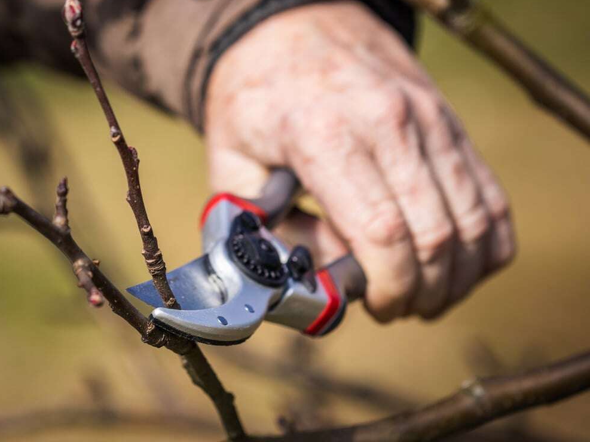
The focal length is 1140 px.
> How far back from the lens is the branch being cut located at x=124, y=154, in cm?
36.4
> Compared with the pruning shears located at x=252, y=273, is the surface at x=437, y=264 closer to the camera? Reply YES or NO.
NO
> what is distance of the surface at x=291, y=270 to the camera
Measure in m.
0.481
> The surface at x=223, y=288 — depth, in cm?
45.9
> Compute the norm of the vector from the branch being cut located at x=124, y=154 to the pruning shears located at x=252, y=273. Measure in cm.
11.2
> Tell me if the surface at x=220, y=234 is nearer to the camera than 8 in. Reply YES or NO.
NO
